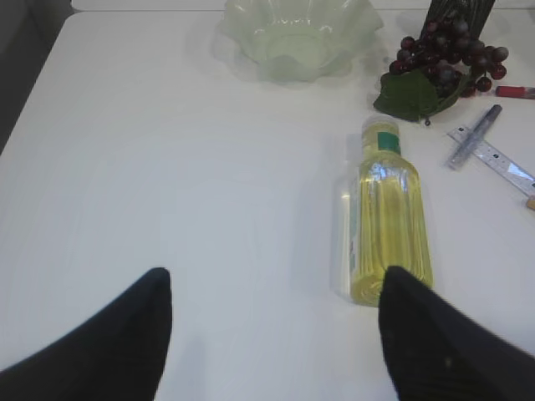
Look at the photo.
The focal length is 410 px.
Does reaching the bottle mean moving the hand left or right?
right
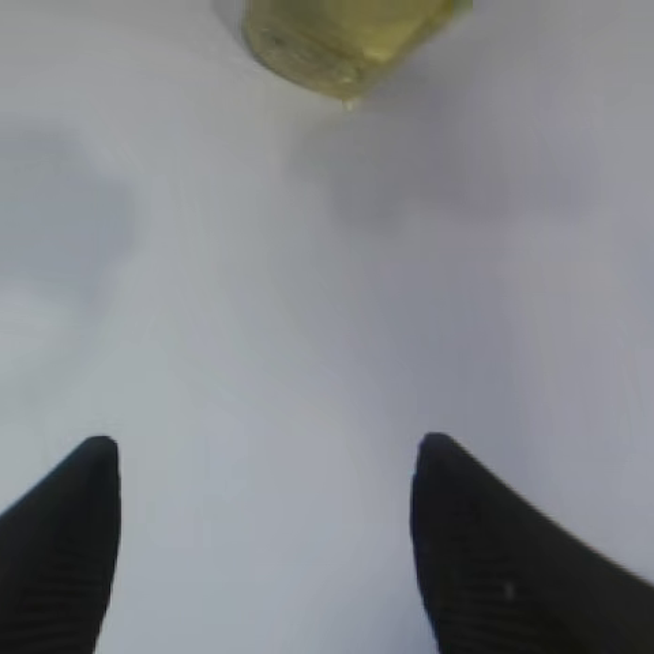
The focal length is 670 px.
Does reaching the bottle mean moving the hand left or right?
right
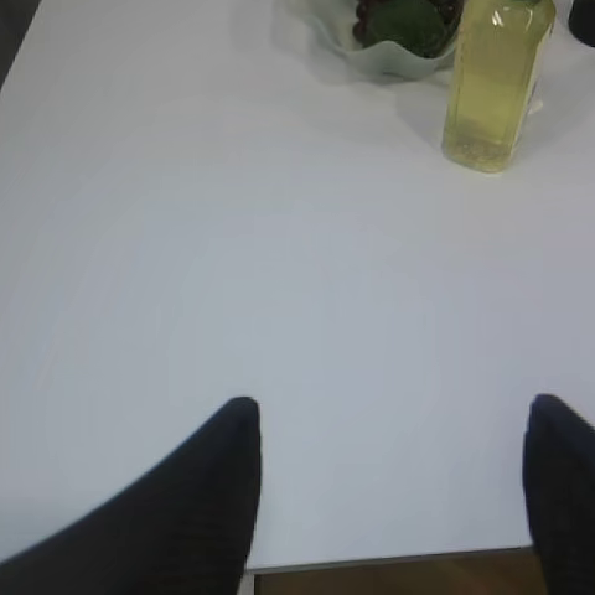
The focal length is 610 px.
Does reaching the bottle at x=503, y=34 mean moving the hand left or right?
right
